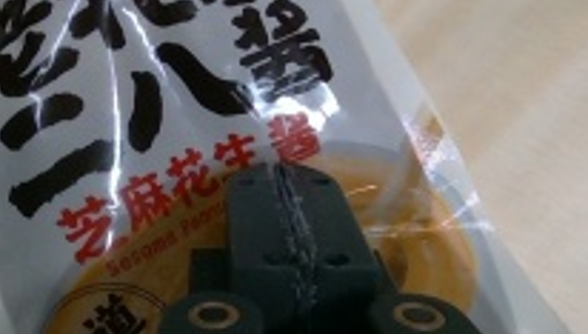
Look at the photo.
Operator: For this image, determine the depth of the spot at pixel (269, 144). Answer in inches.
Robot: 3.7 in
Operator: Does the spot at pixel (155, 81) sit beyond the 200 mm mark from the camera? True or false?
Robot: false
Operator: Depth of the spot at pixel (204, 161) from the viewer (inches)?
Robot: 3.6 in
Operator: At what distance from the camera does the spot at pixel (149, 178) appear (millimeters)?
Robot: 89 mm
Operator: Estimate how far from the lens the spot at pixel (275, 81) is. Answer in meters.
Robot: 0.096 m
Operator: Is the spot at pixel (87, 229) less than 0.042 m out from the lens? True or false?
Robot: false
